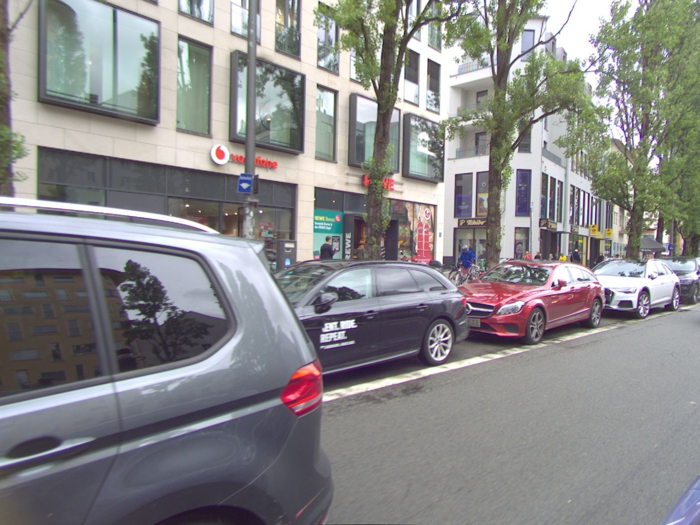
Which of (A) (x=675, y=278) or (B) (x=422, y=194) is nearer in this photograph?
(A) (x=675, y=278)

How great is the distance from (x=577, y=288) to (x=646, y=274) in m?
4.64

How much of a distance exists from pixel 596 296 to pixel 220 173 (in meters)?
12.8

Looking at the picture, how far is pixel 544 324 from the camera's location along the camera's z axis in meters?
7.69

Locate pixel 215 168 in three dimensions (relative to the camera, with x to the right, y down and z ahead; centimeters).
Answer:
(-481, -327, 1578)

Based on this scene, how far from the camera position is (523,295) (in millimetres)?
7503

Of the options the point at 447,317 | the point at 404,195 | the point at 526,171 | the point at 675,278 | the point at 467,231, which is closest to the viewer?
the point at 447,317

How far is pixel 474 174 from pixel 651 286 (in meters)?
24.8

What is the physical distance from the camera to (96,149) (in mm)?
13358

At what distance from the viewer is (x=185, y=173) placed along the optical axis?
15.3 metres

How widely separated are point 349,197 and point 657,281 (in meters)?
12.6

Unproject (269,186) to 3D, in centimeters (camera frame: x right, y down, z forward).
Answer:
(-318, -293, 1748)

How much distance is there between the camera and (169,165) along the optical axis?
14905 millimetres

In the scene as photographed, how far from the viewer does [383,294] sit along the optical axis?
5.46 metres

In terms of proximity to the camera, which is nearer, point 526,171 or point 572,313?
point 572,313

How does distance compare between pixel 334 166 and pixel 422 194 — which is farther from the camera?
pixel 422 194

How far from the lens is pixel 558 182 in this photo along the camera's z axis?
119ft

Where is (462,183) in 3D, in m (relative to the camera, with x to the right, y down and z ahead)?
(10.80, -7.30, 41.25)

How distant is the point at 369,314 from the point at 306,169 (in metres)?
14.2

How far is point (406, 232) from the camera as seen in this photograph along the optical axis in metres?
23.0

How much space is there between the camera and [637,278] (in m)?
11.0

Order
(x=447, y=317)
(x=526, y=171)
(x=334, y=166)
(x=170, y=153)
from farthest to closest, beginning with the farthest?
(x=526, y=171) → (x=334, y=166) → (x=170, y=153) → (x=447, y=317)

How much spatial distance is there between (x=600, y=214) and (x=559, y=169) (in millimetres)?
16281
